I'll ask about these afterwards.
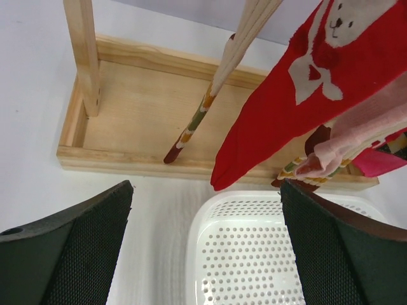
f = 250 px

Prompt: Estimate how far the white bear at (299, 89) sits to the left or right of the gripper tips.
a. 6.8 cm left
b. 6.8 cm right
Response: b

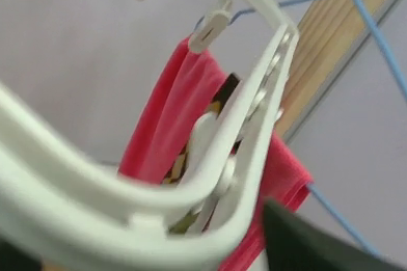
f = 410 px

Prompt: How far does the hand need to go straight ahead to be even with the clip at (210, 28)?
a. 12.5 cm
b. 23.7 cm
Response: b

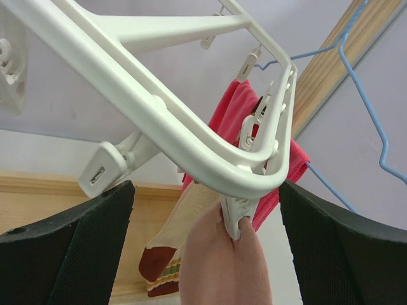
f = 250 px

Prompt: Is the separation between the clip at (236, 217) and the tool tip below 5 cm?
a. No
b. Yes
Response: b

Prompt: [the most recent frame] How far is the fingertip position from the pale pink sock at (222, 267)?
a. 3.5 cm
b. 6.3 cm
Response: b

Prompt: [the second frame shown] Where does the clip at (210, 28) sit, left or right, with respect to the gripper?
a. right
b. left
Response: a

